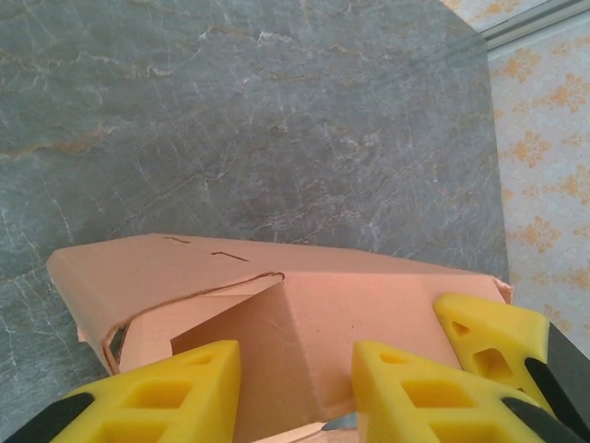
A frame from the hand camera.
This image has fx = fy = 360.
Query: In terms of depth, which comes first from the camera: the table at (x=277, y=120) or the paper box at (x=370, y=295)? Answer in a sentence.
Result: The table at (x=277, y=120) and the paper box at (x=370, y=295) differ in depth, and the closer of them is the paper box.
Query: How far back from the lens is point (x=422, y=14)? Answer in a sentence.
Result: Point (x=422, y=14) has a depth from the camera of 44.5 centimeters.
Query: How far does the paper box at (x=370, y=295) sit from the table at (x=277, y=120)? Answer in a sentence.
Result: distance from the table at (x=277, y=120) to the paper box at (x=370, y=295) is roughly 18.5 centimeters
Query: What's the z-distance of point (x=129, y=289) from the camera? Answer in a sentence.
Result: The camera sees point (x=129, y=289) at a depth of 9.8 centimeters.
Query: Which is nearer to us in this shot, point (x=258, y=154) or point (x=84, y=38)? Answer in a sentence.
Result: Point (x=258, y=154) and point (x=84, y=38) differ in depth, and the closer of them is point (x=84, y=38).
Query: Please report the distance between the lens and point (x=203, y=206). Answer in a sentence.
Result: Measured from the camera, point (x=203, y=206) is 22.3 centimeters away.
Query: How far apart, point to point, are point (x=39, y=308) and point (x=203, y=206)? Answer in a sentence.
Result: The 3D distance between point (x=39, y=308) and point (x=203, y=206) comes to 9.8 centimeters.
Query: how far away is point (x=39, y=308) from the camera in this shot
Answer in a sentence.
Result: The distance from the camera to point (x=39, y=308) comes out to 16.3 centimeters.
